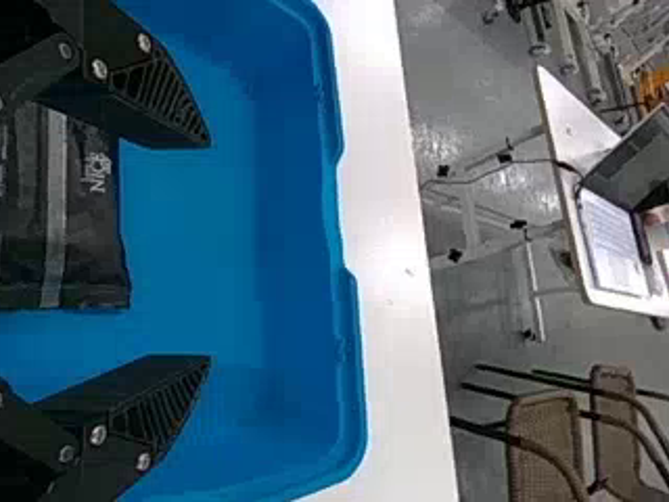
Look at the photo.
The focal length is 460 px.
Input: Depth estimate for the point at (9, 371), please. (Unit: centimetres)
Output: 22.8
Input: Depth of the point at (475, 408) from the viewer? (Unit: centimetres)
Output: 172.3
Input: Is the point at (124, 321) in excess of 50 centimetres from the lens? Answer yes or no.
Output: No
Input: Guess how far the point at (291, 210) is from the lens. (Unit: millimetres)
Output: 319
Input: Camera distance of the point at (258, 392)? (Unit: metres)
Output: 0.308
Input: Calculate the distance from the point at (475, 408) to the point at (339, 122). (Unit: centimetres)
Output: 166.3
